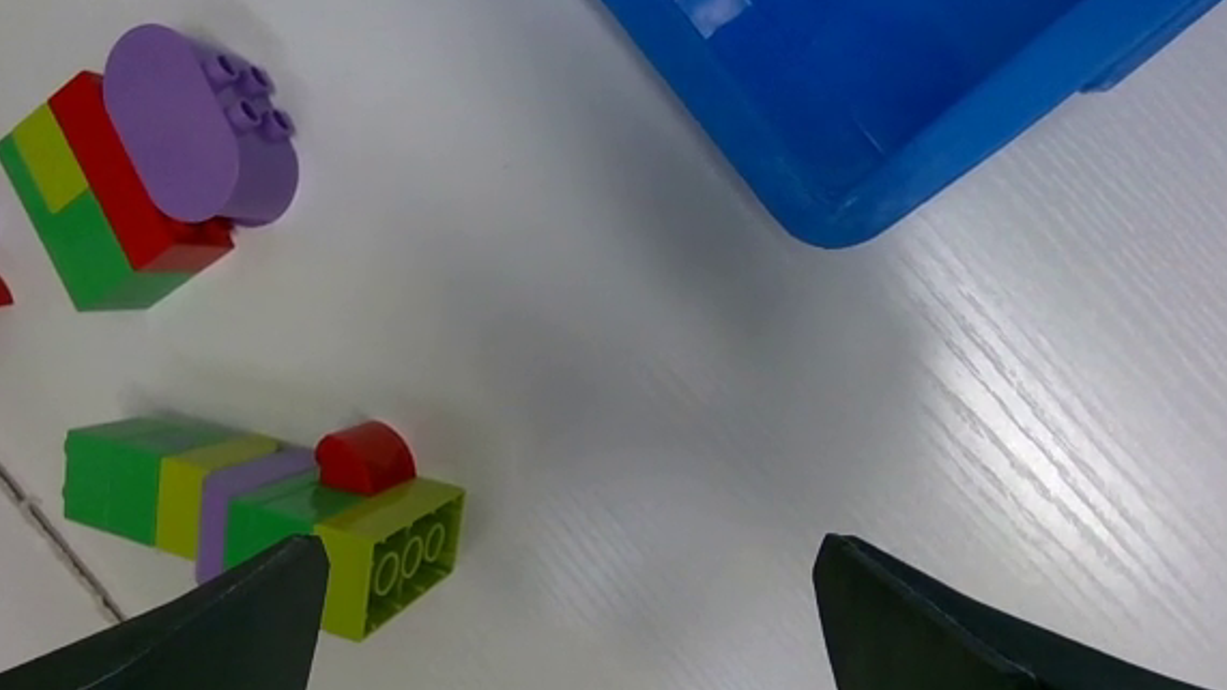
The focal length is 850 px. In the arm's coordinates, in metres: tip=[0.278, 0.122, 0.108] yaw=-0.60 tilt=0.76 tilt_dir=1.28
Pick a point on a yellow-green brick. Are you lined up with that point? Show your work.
Yellow-green brick: pixel (39, 138)
Spot straight below the gripper: (680, 451)
Gap right in the picture ≈ -0.210 m
Gap up in the picture ≈ 0.101 m
Picture right, in the arm's axes = (cos(yaw), sin(yaw)) = (cos(-0.60), sin(-0.60)) = (0.825, -0.565)
Picture up, in the arm's axes = (-sin(yaw), cos(yaw)) = (0.565, 0.825)
Move = gap right · picture right + gap up · picture up = -0.210 · (0.825, -0.565) + 0.101 · (0.565, 0.825) = (-0.116, 0.202) m
New position = tip + move = (0.278, 0.122) + (-0.116, 0.202) = (0.162, 0.324) m
Distance to move = √((-0.116)² + 0.202²) = 0.233 m
Lined up (within 0.02 m)? 0.233 ≥ 0.02, so no
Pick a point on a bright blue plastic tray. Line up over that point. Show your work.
Bright blue plastic tray: pixel (856, 52)
Spot straight below the gripper: (680, 451)
Gap right in the picture ≈ 0.048 m
Gap up in the picture ≈ 0.114 m
Picture right, in the arm's axes = (cos(yaw), sin(yaw)) = (cos(-0.60), sin(-0.60)) = (0.825, -0.565)
Picture up, in the arm's axes = (-sin(yaw), cos(yaw)) = (0.565, 0.825)
Move = gap right · picture right + gap up · picture up = 0.048 · (0.825, -0.565) + 0.114 · (0.565, 0.825) = (0.104, 0.067) m
New position = tip + move = (0.278, 0.122) + (0.104, 0.067) = (0.382, 0.189) m
Distance to move = √(0.104² + 0.067²) = 0.124 m
Already lined up (within 0.02 m)? 0.124 ≥ 0.02, so no
